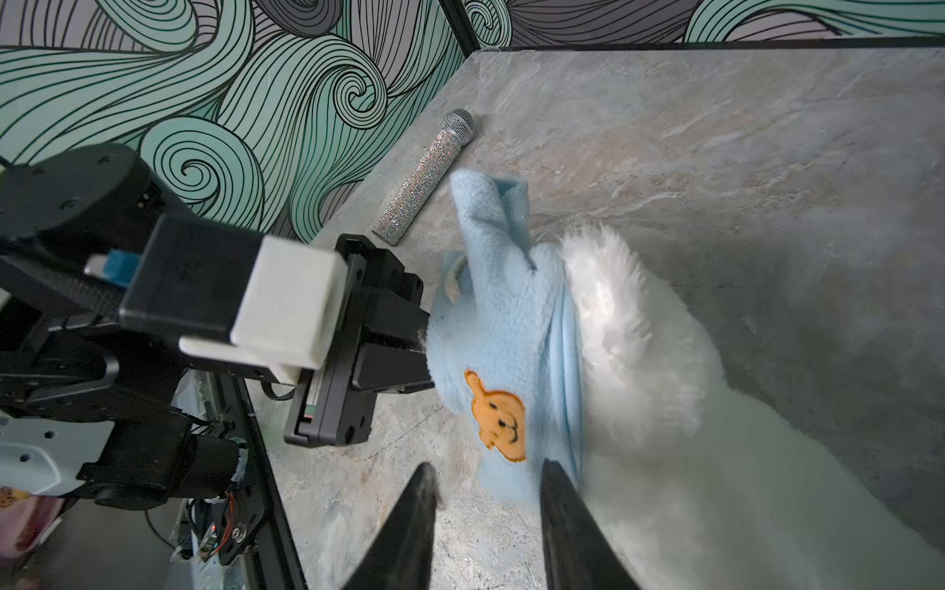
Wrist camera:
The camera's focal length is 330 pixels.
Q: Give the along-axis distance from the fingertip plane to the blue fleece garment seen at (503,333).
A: The blue fleece garment seen at (503,333) is 1.5in ahead.
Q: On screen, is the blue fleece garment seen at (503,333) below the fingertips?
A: No.
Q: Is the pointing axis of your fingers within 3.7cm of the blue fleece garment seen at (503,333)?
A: yes
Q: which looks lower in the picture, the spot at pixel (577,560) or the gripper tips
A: In the picture, the spot at pixel (577,560) appears lower than the gripper tips.
